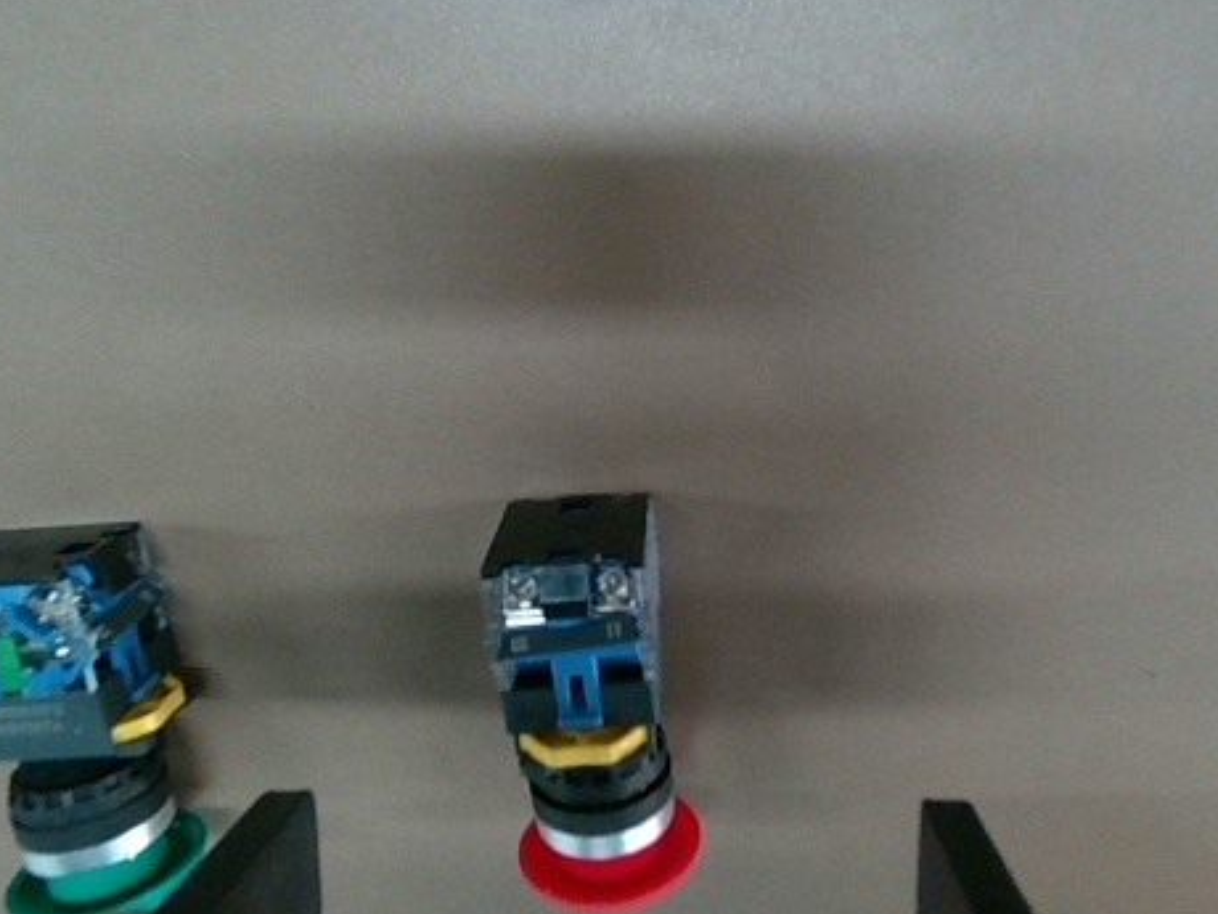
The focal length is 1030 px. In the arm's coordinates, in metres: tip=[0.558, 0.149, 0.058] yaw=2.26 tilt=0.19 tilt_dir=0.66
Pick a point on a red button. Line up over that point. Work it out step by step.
Red button: at (589, 716)
Where the gripper would land: (636, 722)
Offset right in the picture ~ -0.009 m
Offset up in the picture ~ 0.003 m
Picture right, in the arm's axes = (cos(yaw), sin(yaw)) = (cos(2.26), sin(2.26)) = (-0.636, 0.772)
Picture up, in the arm's axes = (-sin(yaw), cos(yaw)) = (-0.772, -0.636)
Move = offset right * picture right + offset up * picture up = -0.009 * (-0.636, 0.772) + 0.003 * (-0.772, -0.636) = (0.003, -0.009) m
Target = tip + move = (0.558, 0.149) + (0.003, -0.009) = (0.561, 0.140) m
Distance to move = sqrt(0.003**2 + (-0.009)**2) = 0.009 m
Lined up already (within 0.02 m)? 0.009 < 0.02, so yes
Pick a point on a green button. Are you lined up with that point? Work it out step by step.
Green button: at (51, 727)
Where the gripper would land: (636, 722)
Offset right in the picture ~ -0.113 m
Offset up in the picture ~ -0.002 m
Picture right, in the arm's axes = (cos(yaw), sin(yaw)) = (cos(2.26), sin(2.26)) = (-0.636, 0.772)
Picture up, in the arm's axes = (-sin(yaw), cos(yaw)) = (-0.772, -0.636)
Move = offset right * picture right + offset up * picture up = -0.113 * (-0.636, 0.772) + (-0.002) * (-0.772, -0.636) = (0.073, -0.086) m
Target = tip + move = (0.558, 0.149) + (0.073, -0.086) = (0.631, 0.063) m
Distance to move = sqrt(0.073**2 + (-0.086)**2) = 0.113 m
Lined up (within 0.02 m)? 0.113 >= 0.02, so no
